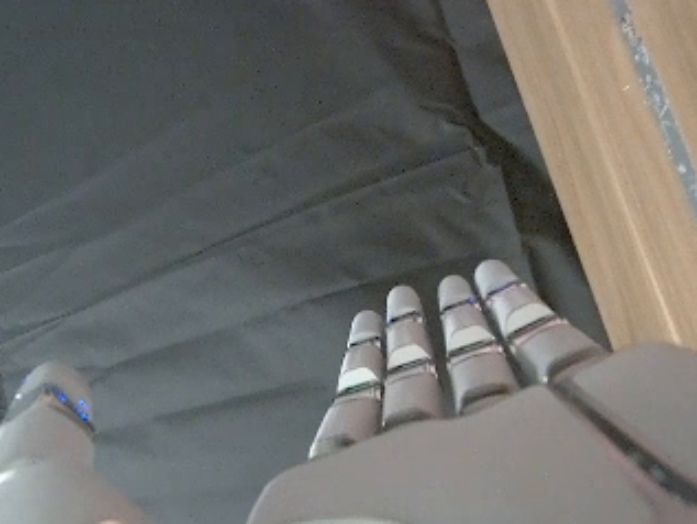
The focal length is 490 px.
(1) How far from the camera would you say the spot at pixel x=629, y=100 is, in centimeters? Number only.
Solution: 31.5
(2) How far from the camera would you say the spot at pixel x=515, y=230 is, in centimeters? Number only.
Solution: 55.4
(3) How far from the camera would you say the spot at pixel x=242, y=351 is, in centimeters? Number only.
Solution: 61.4
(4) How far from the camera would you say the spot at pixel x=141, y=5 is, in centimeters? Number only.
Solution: 71.1
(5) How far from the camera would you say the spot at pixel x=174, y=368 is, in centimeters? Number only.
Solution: 63.7
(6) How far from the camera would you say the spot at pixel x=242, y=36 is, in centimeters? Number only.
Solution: 66.2
